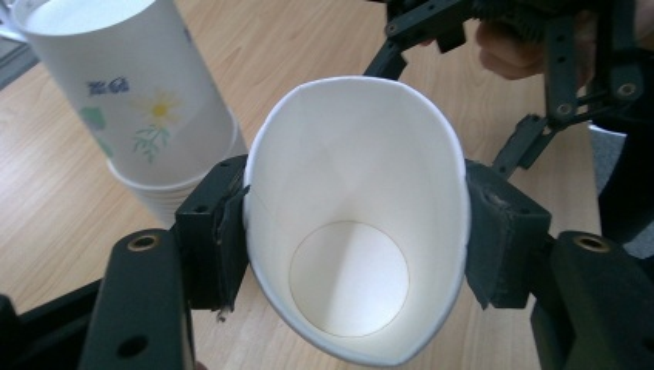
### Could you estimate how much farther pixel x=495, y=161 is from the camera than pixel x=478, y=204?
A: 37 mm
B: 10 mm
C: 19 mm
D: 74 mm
D

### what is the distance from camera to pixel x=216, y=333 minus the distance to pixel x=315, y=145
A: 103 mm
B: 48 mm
A

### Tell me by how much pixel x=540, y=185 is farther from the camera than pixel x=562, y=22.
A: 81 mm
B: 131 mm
B

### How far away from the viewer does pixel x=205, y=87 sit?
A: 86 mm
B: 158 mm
B

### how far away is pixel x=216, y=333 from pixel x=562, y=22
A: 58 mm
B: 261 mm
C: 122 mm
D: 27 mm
B

